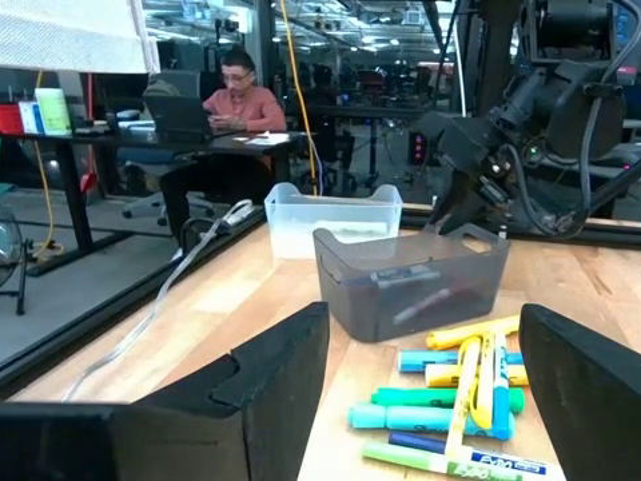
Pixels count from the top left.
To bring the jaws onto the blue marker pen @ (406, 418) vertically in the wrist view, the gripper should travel 6.7 inches down.
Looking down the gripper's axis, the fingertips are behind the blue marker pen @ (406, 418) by 6.1 inches.
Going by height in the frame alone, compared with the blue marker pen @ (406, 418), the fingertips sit higher.
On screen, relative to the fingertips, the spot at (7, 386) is lower.
